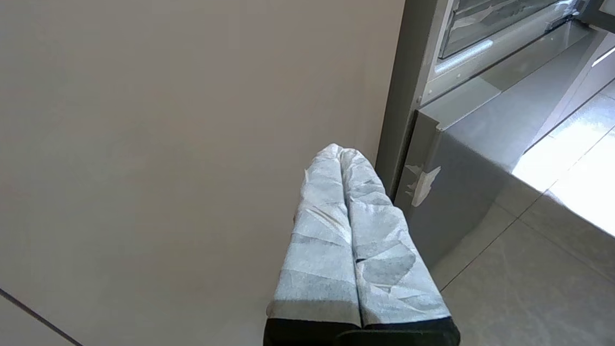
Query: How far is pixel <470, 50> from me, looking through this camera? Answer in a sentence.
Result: Pixel <470, 50> sits about 61 centimeters away.
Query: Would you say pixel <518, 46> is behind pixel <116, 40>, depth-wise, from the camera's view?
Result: yes
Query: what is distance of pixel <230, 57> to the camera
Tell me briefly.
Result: About 35 centimeters.
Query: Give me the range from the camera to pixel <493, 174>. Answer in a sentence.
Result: That's 92 centimeters.
